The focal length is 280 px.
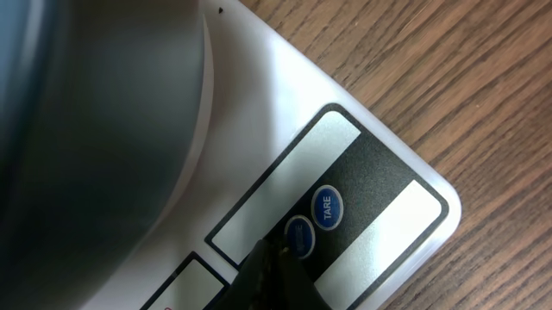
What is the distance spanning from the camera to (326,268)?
9.8 cm

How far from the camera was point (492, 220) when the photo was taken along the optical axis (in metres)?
0.104

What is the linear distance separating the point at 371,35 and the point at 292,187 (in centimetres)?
7.1

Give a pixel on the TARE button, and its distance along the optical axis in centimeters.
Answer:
(328, 207), 9.7 centimeters

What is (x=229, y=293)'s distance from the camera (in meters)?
0.060

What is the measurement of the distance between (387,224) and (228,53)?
0.082m

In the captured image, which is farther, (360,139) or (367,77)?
(367,77)

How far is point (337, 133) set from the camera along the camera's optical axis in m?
0.095

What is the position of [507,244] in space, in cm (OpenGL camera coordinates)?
(8.6, -3.3, -10.3)

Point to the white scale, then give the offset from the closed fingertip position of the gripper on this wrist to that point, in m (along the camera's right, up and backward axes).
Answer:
(379,214), offset (0.036, 0.013, 0.000)

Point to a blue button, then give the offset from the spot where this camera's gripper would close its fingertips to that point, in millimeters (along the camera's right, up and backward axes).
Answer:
(298, 234), offset (9, 6, -3)

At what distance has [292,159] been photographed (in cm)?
9.7

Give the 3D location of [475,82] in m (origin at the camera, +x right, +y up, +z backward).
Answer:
(0.077, 0.028, -0.107)

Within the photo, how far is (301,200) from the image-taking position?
0.098 meters

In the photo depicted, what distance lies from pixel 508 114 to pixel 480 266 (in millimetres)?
59

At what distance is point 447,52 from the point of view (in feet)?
0.360

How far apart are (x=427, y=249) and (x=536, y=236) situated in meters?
0.044

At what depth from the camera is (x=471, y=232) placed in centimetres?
10.6
